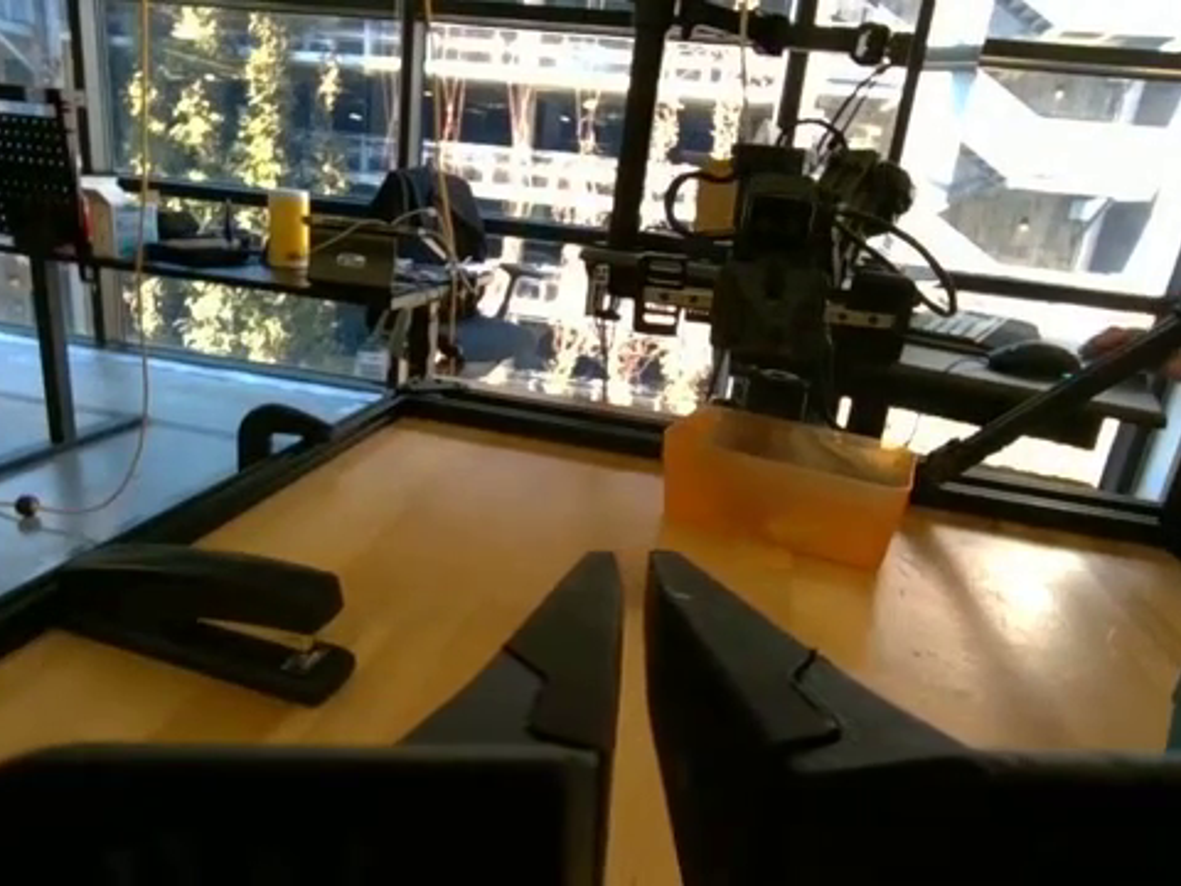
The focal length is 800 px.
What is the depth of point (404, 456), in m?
0.708
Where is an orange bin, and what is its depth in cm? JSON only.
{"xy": [793, 483], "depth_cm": 59.1}
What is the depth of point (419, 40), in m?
2.966
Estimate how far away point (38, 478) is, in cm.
264.1
